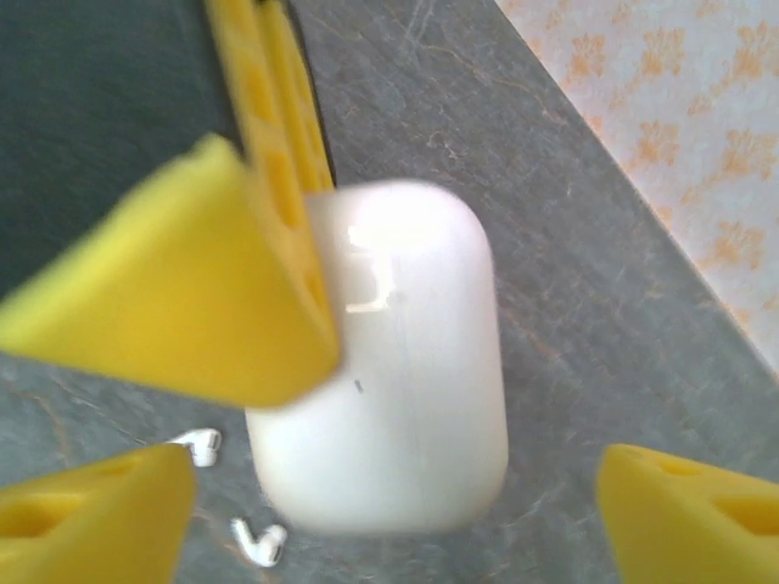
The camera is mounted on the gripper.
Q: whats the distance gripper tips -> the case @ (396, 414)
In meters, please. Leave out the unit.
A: 0.026
